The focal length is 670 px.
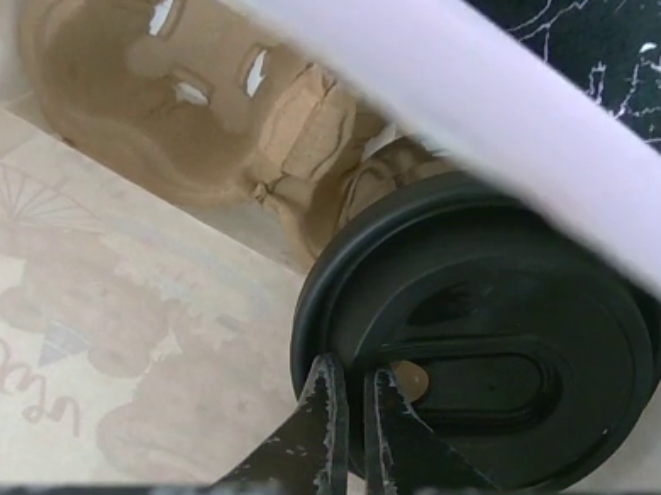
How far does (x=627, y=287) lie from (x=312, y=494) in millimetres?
90

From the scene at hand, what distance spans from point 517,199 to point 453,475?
6.6 centimetres

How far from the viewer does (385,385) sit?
12.1 centimetres

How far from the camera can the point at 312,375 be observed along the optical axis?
130 mm

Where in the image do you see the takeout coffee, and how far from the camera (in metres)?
(494, 334), 0.136 metres

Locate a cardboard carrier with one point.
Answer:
[180, 77]

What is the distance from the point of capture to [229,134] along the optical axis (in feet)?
0.857

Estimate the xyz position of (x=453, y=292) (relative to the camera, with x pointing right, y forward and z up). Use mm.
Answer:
(25, 133, -9)

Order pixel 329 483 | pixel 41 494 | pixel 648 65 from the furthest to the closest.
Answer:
1. pixel 648 65
2. pixel 329 483
3. pixel 41 494

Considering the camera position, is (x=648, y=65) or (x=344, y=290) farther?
(x=648, y=65)

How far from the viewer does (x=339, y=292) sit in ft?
0.457

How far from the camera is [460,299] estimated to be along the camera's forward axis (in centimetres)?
13.4

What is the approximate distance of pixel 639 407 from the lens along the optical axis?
0.142m

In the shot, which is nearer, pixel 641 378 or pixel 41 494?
pixel 41 494

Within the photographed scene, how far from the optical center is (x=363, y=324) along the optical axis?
5.25 inches

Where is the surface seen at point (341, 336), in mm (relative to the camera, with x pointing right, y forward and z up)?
(2, 138, -19)

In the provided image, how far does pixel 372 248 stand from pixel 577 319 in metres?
0.045

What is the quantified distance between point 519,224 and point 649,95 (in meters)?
0.182

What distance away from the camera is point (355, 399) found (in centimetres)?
11.4
